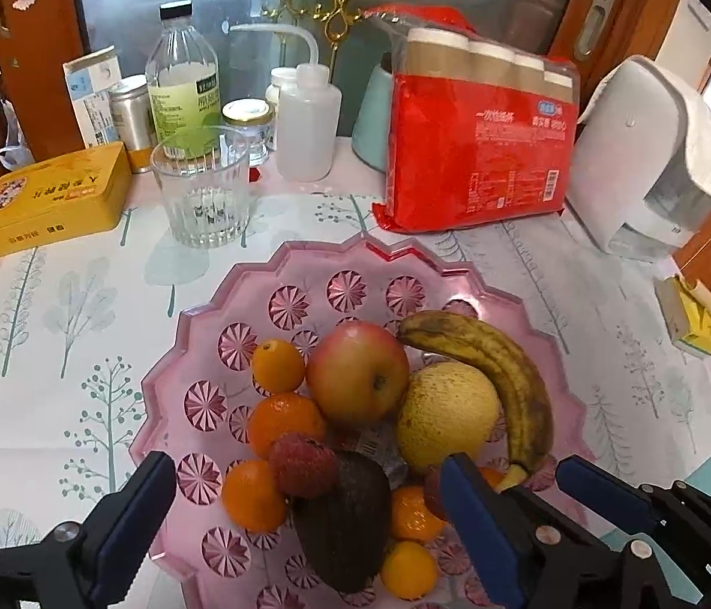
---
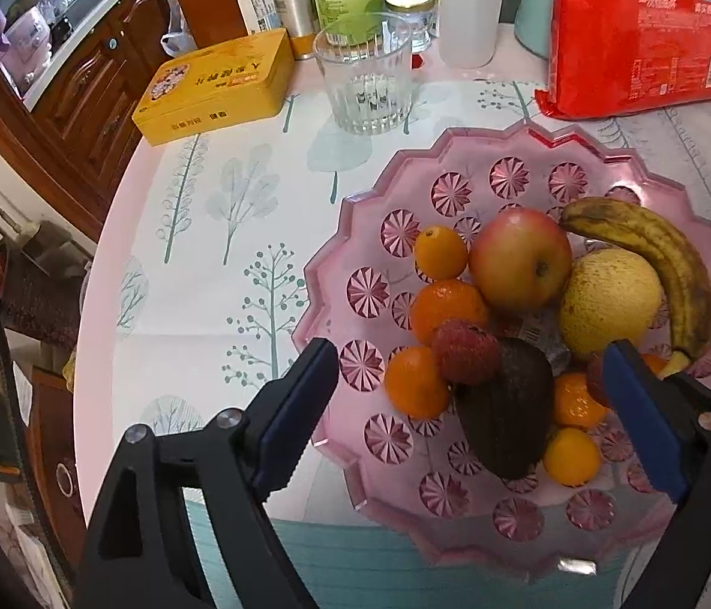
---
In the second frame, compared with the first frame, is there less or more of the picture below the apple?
more
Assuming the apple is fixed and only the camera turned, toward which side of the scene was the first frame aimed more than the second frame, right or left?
right
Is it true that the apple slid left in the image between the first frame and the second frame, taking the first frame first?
no
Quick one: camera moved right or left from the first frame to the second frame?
left
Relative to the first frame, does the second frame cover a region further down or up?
down
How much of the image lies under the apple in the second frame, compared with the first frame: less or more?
more
